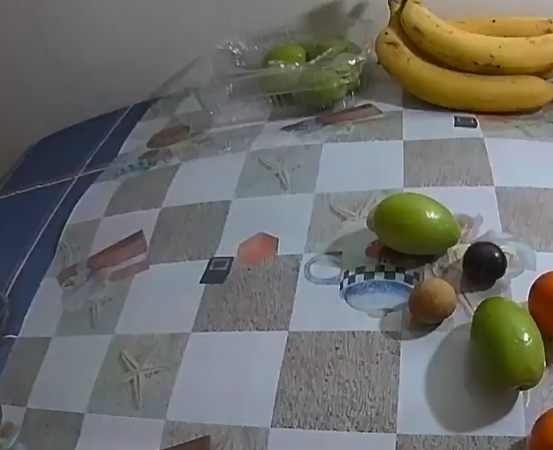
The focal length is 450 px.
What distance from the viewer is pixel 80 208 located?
431mm

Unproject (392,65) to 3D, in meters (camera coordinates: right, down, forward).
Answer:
(0.101, -0.156, 0.401)

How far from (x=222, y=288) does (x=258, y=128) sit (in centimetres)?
19.9

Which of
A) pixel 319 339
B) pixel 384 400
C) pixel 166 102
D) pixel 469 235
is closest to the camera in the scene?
pixel 384 400

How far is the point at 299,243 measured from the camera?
312 millimetres

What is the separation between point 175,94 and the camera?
1.916 feet

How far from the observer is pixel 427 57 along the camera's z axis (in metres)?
0.391

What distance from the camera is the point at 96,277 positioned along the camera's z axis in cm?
35.5

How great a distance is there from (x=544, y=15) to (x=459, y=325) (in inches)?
15.77

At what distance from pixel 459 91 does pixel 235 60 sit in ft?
0.868

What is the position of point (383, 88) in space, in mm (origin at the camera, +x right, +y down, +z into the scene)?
(104, -147, 452)

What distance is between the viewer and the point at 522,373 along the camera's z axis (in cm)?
17.5

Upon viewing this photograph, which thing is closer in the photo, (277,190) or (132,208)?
(277,190)

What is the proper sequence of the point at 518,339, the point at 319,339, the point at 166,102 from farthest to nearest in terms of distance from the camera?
the point at 166,102
the point at 319,339
the point at 518,339

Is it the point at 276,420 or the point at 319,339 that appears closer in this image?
the point at 276,420

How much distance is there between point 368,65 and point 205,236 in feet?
0.759

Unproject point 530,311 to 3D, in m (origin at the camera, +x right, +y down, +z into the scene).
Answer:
(0.134, 0.039, 0.209)

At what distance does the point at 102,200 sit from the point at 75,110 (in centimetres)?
30.1

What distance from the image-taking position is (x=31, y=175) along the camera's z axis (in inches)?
22.81

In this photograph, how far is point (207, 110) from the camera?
1.620ft

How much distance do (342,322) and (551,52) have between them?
1.039 feet

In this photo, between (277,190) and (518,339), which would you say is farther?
(277,190)

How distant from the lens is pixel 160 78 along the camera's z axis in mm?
589
